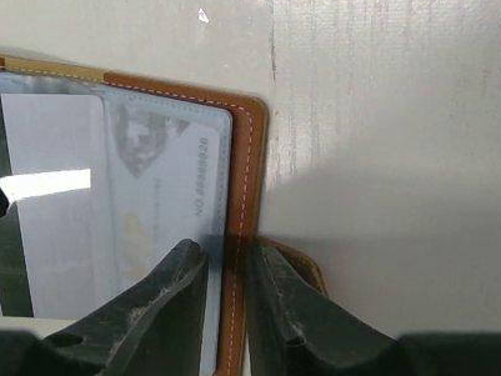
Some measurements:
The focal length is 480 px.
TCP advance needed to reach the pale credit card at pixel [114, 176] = 2 cm
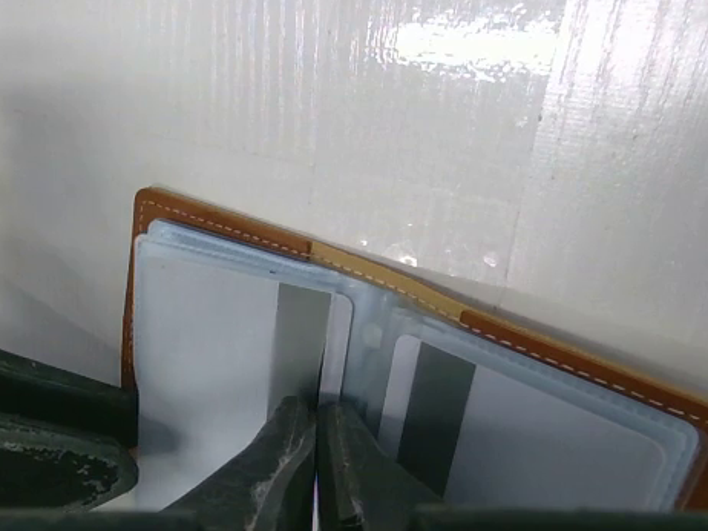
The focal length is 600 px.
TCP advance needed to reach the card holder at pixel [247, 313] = 2 cm
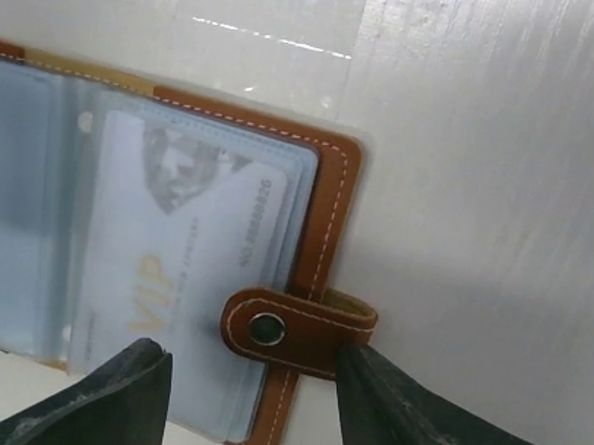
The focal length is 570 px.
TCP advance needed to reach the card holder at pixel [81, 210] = 4 cm
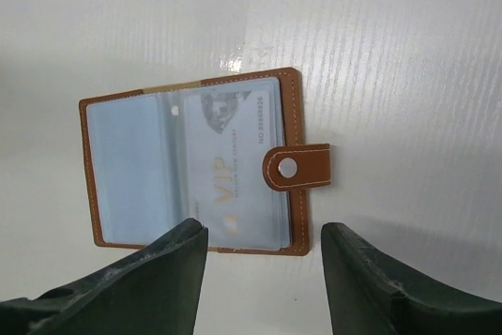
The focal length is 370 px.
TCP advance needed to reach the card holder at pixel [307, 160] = 4 cm
